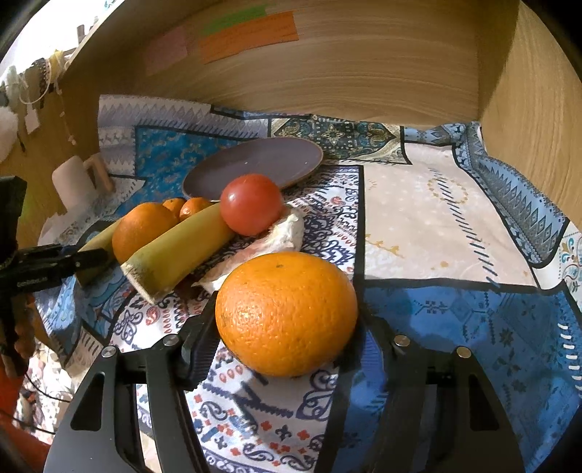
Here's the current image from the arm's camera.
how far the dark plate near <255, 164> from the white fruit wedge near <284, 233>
20.1 cm

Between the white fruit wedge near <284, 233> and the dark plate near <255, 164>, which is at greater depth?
The dark plate

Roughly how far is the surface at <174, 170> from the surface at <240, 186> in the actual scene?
30.2 cm

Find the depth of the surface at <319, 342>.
7.1 cm

